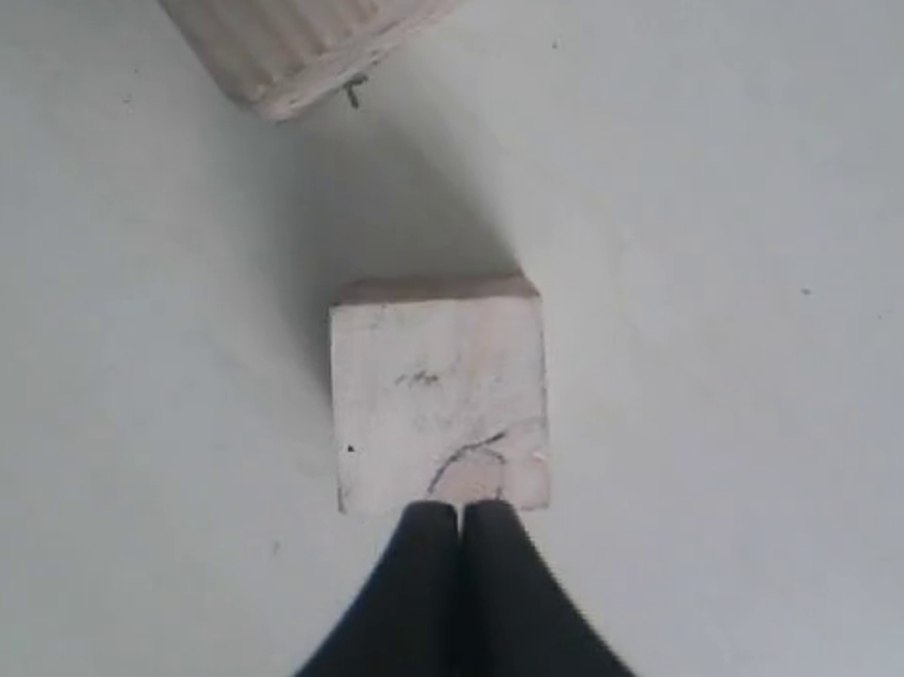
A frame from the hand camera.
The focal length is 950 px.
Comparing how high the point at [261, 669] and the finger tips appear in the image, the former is lower.
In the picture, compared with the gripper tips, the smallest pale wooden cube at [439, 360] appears higher.
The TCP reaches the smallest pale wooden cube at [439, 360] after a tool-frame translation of 0.2 cm left, 0.4 cm up and 5.3 cm forward.
